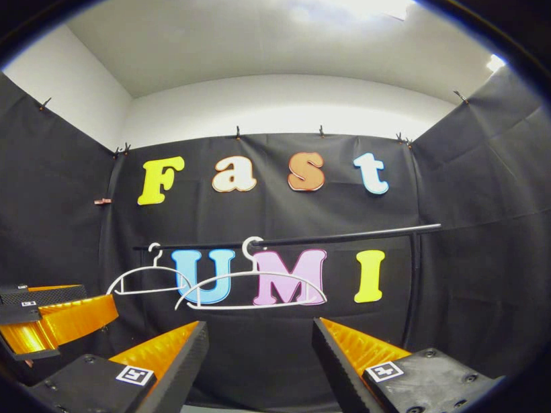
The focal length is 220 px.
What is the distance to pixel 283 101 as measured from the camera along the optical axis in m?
1.666

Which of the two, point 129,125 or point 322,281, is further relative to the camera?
point 129,125

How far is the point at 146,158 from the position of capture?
110.4 centimetres

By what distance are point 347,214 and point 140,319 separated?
129.4 cm

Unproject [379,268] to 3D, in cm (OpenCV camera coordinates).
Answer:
(53.6, 34.0, 95.3)

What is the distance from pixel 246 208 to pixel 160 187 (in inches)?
19.74

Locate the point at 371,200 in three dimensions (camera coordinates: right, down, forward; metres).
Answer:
(0.547, -0.048, 1.126)

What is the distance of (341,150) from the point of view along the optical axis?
3.965ft

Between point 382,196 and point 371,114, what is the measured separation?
1052mm

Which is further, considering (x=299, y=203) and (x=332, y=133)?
(x=332, y=133)

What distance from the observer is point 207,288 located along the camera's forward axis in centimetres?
87.1

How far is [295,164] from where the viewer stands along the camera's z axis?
1.157 metres

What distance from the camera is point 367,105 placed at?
1.679m

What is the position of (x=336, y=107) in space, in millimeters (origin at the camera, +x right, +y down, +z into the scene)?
(548, -991, 1647)

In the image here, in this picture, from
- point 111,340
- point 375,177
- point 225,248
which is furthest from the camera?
point 375,177

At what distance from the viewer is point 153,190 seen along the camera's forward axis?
1.031 meters

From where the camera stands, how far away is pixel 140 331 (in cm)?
78.7

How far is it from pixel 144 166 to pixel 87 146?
0.416 meters

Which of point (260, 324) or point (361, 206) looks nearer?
point (260, 324)

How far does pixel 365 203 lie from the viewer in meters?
1.119

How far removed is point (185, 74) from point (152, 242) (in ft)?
6.468

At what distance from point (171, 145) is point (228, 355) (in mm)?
1352

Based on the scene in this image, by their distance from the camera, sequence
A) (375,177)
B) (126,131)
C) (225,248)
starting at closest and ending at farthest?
(225,248) → (375,177) → (126,131)
